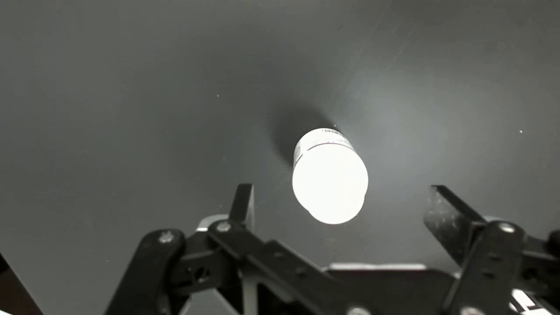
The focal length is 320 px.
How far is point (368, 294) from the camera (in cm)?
8.4
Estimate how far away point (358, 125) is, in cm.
30.1
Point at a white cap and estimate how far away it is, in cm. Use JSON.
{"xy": [329, 180], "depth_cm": 20.8}
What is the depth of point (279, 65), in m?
0.289
